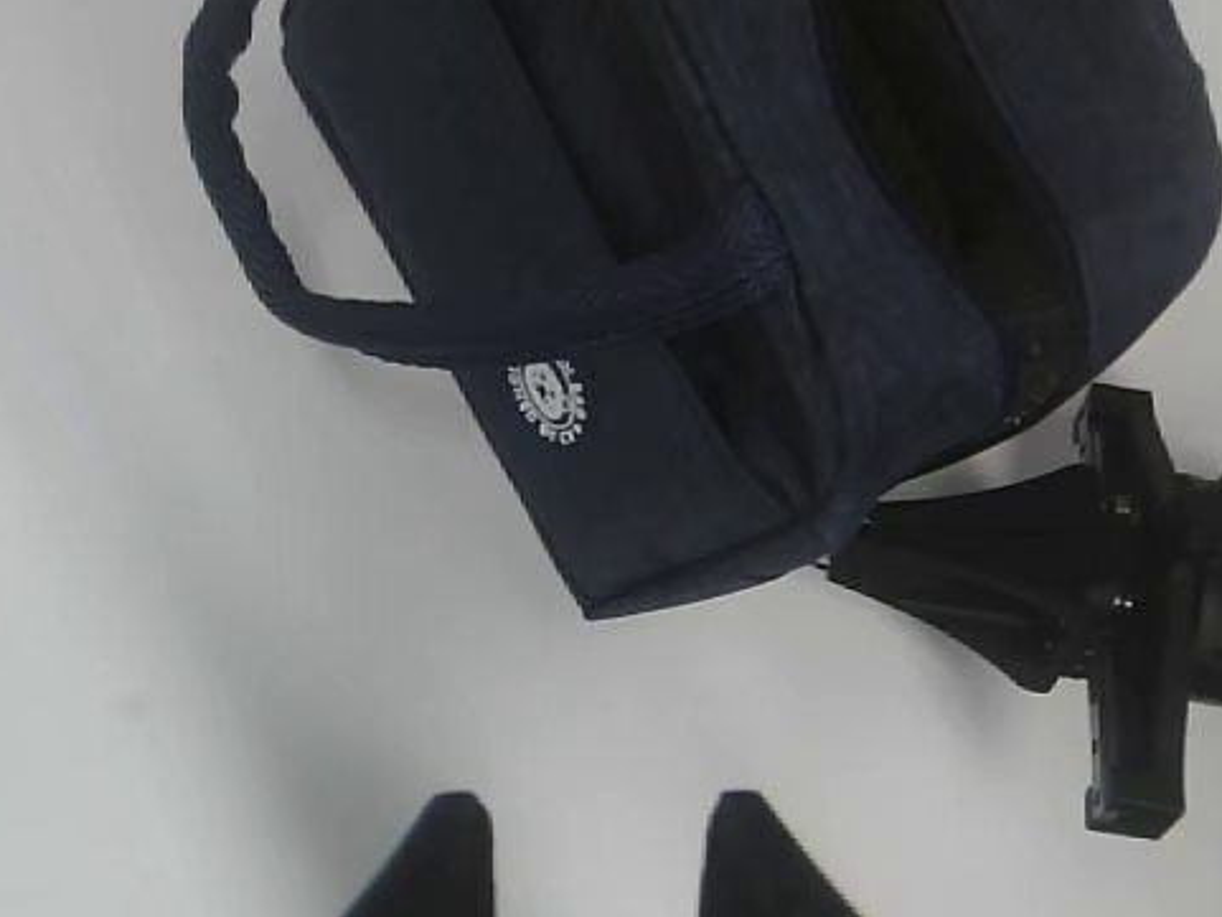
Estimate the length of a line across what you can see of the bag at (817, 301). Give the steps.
Real size ~ 20.7 cm
Edges: (262, 301), (1169, 301)
Size in the image = 1169 - 262 = 907 px
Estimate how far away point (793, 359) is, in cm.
24.9
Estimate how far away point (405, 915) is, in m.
0.094
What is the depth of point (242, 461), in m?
0.399
